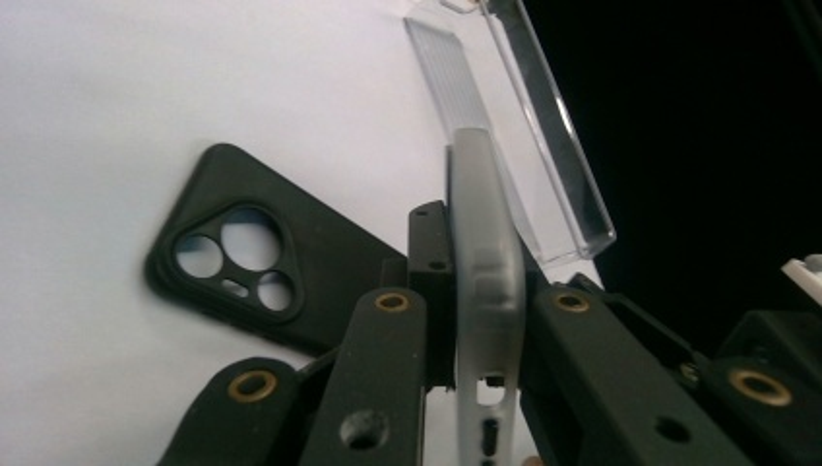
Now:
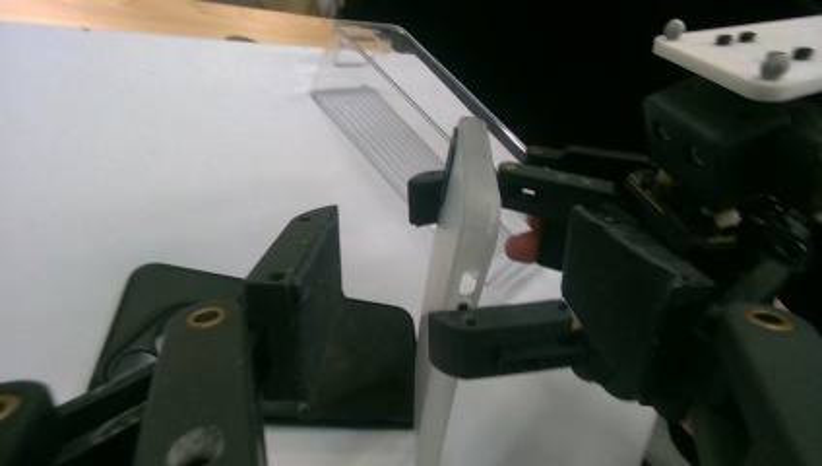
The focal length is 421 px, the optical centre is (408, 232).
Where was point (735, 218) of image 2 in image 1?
out of view
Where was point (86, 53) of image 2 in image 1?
out of view
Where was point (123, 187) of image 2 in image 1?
[210, 45]
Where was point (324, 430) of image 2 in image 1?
hidden
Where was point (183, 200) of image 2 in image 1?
[265, 85]
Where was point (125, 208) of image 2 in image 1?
[209, 71]
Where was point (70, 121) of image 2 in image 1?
out of view
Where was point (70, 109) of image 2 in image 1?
out of view
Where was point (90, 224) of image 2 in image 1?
[172, 74]
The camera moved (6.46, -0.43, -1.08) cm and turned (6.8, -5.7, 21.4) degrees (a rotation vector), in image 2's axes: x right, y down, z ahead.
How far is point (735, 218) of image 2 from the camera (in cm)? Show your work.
Match in image 1: out of view, so can't triangulate
Depth by eye ≈ 13.6 cm
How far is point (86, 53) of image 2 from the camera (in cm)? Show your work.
Match in image 1: out of view, so can't triangulate
Depth by eye ≈ 30.2 cm
